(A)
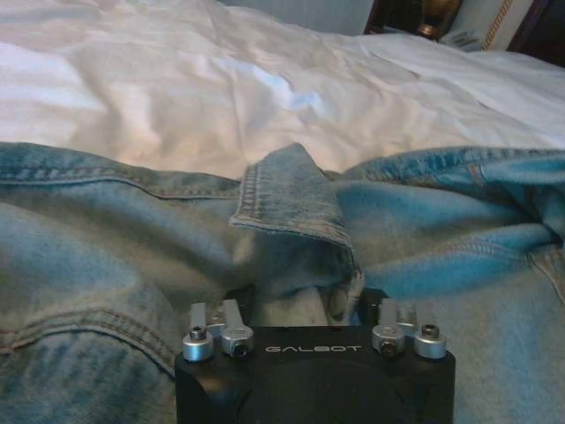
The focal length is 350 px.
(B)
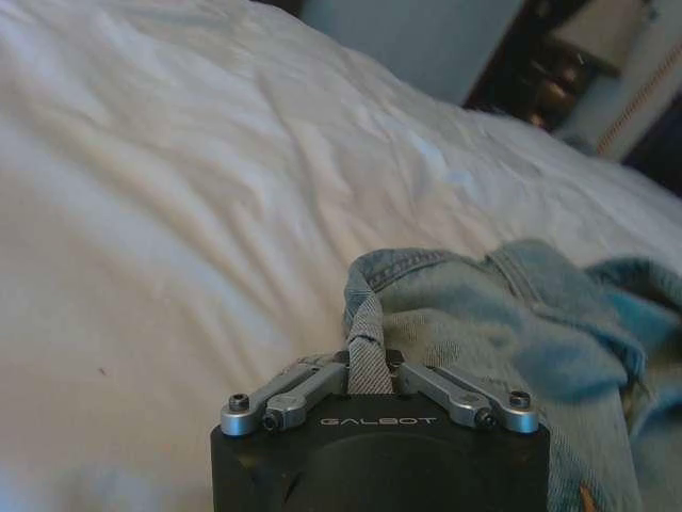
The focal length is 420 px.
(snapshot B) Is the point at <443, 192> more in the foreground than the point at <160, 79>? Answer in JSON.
{"estimate": false}
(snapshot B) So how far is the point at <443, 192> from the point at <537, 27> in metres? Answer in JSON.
{"estimate_m": 3.369}
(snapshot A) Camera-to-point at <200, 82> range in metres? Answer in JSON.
{"estimate_m": 0.486}
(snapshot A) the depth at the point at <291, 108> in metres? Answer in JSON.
{"estimate_m": 0.537}
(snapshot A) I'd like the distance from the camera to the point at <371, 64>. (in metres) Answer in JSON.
{"estimate_m": 1.027}
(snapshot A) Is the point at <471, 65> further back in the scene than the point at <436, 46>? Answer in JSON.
{"estimate": false}
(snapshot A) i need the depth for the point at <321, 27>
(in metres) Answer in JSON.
{"estimate_m": 3.294}
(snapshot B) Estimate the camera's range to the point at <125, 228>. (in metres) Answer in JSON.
{"estimate_m": 0.212}
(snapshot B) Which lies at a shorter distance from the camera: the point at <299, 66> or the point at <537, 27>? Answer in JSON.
{"estimate": "point at <299, 66>"}
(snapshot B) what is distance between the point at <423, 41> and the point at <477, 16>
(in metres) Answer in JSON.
{"estimate_m": 0.457}
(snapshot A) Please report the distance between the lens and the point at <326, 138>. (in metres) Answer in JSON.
{"estimate_m": 0.473}
